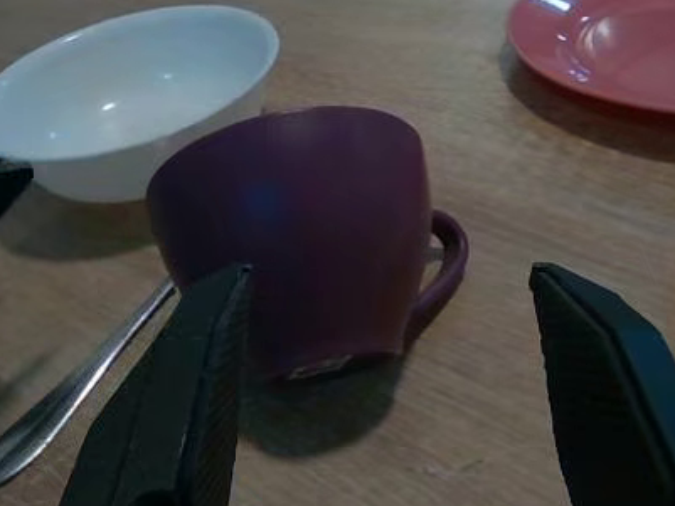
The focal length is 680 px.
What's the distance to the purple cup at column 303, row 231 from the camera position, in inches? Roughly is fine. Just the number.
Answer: 7
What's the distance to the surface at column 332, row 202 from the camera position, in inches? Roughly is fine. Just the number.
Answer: 7
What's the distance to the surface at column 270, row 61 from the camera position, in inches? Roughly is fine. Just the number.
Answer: 12
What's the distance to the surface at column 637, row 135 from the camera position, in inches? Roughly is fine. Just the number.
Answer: 12
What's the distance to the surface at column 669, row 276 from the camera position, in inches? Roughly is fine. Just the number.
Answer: 9
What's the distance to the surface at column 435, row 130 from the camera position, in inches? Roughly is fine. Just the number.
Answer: 13
